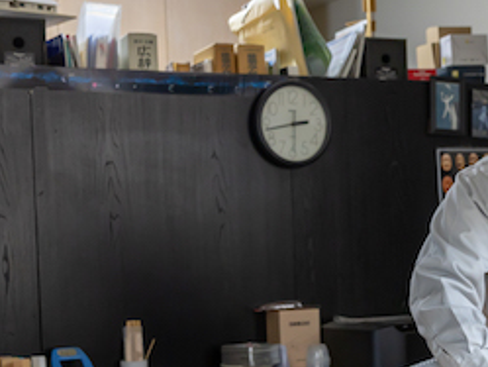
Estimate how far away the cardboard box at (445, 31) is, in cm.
416.4
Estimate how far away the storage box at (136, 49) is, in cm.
351.2
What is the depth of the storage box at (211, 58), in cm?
363.3
